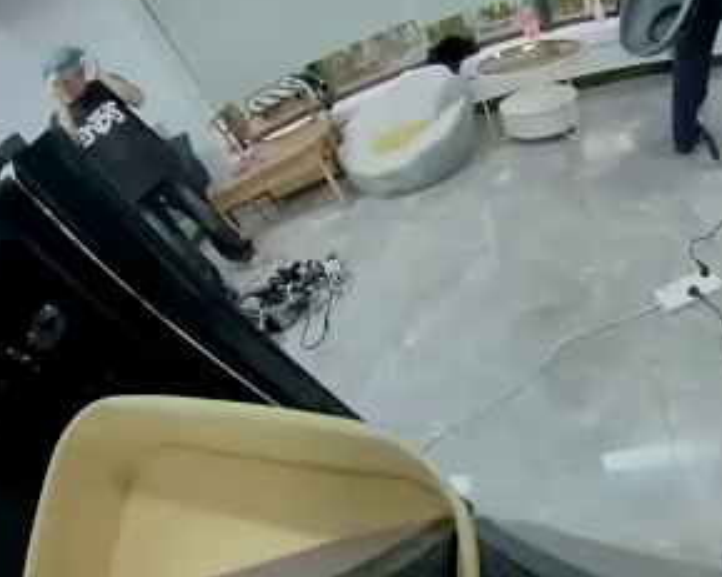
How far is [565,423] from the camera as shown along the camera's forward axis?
2.899 feet

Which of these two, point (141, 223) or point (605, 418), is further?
point (605, 418)

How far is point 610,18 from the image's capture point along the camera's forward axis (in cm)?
203.4

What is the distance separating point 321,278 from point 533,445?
1286 millimetres

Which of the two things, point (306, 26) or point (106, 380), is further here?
point (306, 26)

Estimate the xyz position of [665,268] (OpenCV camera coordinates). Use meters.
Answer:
(1.026, -0.098, 1.029)

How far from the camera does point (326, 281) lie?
1.873 metres

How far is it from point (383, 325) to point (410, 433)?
50.1cm

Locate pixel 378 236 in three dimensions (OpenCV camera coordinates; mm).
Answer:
(87, -277, 1993)

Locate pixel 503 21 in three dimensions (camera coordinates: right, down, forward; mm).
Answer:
(909, -1941, 2305)

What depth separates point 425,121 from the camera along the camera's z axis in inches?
86.91

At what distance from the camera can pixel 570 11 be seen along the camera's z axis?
2143 mm

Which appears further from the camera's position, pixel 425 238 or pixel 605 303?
pixel 425 238

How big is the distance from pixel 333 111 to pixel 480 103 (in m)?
1.084

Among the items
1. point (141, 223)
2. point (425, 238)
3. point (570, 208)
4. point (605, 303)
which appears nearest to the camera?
point (141, 223)

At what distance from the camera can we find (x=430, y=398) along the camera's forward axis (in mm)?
1166

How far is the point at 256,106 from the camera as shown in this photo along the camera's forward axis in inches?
100.16

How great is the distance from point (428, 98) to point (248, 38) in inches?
57.08

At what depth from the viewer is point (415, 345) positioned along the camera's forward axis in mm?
1350

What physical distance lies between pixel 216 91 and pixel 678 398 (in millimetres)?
3446

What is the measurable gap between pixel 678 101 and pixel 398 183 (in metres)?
1.496

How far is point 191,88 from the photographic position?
280.6cm

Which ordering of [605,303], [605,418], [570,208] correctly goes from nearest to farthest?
[605,418] → [605,303] → [570,208]
